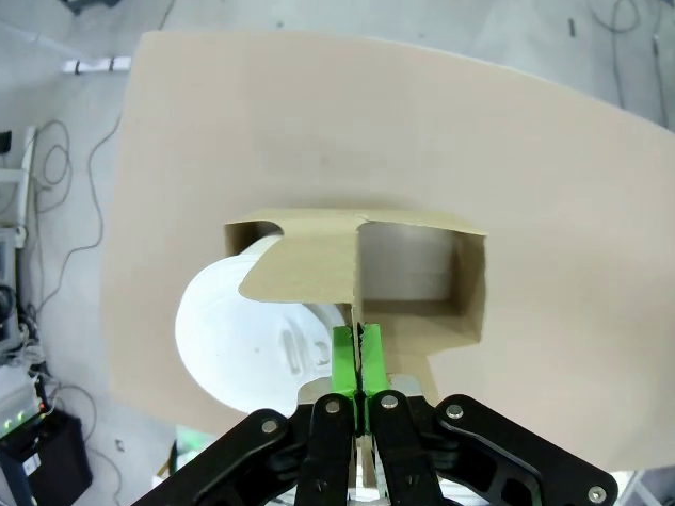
Checking: how far is pixel (559, 25) from my camera right now? I need it in feet. Use a full sentence. Answer: From where the picture was taken, pixel (559, 25) is about 3.7 feet away.
What's the camera depth reading for pixel (31, 357)? I need it in feet. Use a full sentence. Answer: The distance from the camera to pixel (31, 357) is 4.7 feet.
Pixel (47, 62) is how far from pixel (93, 26)? I need it in feet. Tell me briefly. Answer: Straight-line distance, pixel (93, 26) to pixel (47, 62): 1.1 feet.
what's the real distance pixel (559, 25) to pixel (41, 344)
I need it in feet. Use a full sentence. Answer: Going straight from pixel (559, 25) to pixel (41, 344) covers 9.0 feet.
distance from pixel (58, 489) to pixel (31, 357)? I need it in feet. Use a full sentence. Answer: A straight line from pixel (58, 489) to pixel (31, 357) would be 2.3 feet long.
